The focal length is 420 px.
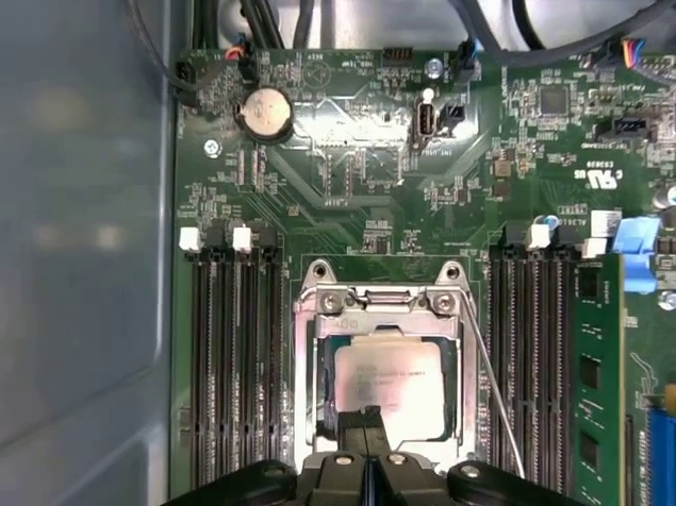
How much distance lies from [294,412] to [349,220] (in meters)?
0.084

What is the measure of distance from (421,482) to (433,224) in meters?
0.105

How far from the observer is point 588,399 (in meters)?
0.160

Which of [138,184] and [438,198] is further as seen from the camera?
[438,198]

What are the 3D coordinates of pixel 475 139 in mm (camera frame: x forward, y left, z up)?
(181, -59, 48)

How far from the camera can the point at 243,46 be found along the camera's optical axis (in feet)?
0.538

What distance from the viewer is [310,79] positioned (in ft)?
0.597

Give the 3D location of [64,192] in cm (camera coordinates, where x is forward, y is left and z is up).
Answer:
(11.3, 7.4, 1.6)

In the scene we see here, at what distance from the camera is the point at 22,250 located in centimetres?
9.8

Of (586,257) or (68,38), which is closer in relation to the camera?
(68,38)

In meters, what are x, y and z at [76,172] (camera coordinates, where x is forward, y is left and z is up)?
(0.118, 0.074, 0.023)

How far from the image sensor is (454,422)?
172mm

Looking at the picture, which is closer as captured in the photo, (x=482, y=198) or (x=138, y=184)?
(x=138, y=184)

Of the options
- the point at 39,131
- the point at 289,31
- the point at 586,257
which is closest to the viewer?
the point at 39,131

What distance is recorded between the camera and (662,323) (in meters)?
0.177

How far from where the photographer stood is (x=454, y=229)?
0.179m

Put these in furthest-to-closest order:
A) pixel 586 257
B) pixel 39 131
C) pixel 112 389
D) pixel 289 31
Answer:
pixel 289 31, pixel 586 257, pixel 112 389, pixel 39 131

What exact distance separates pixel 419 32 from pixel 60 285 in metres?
0.179

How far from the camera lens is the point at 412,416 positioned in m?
0.167

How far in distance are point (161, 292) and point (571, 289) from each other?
167 millimetres

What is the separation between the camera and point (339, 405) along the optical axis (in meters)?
0.167

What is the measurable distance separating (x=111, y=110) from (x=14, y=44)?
0.040 m

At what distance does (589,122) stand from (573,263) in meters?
0.062
